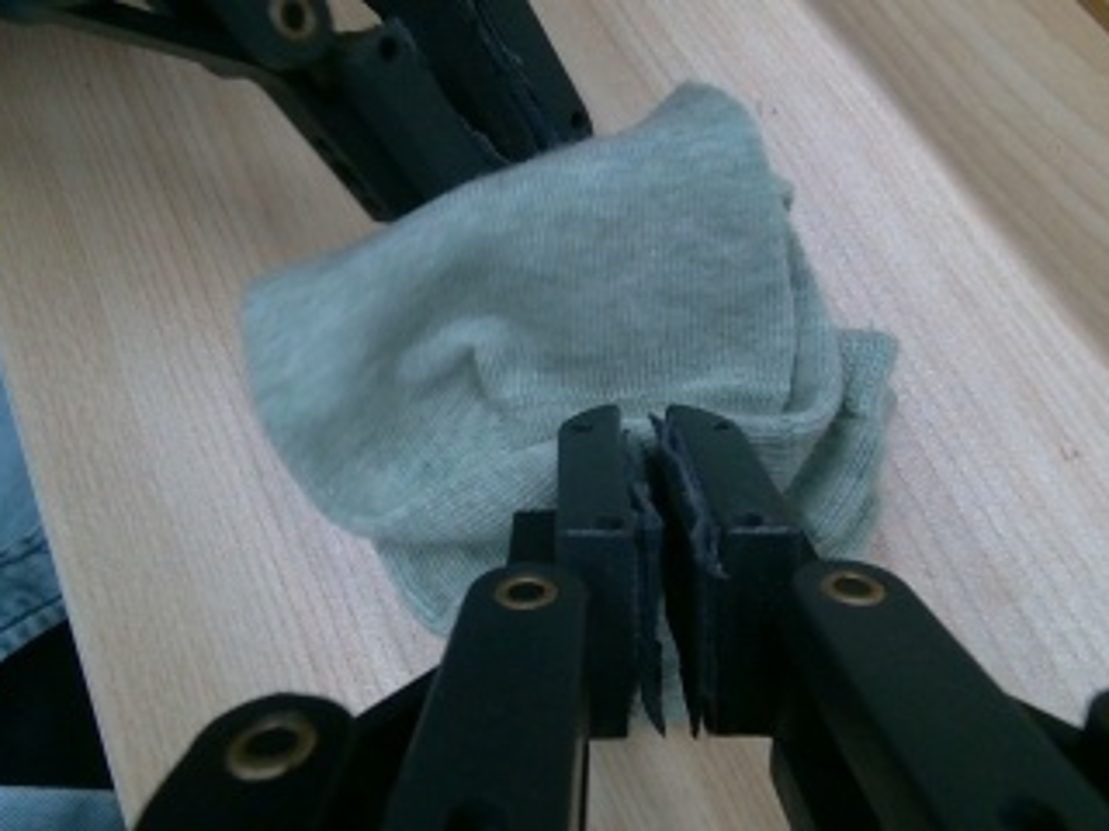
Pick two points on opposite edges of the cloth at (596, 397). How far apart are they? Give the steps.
Actual size ≈ 7.0 cm
Opposite edges: (333, 518), (821, 294)
Apparent size = √((821 − 333)² + (518 − 294)²) = 537 px
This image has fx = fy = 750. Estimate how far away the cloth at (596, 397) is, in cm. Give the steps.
Depth = focal length × actual size / apparent size = 750 × 7.0 / 537 = 9.8 cm
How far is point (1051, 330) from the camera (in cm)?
12.6
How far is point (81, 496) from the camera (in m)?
0.133
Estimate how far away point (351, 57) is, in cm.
9.4
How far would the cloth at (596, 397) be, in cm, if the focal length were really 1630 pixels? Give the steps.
Depth = focal length × actual size / apparent size = 1630 × 7.0 / 537 = 21.2 cm
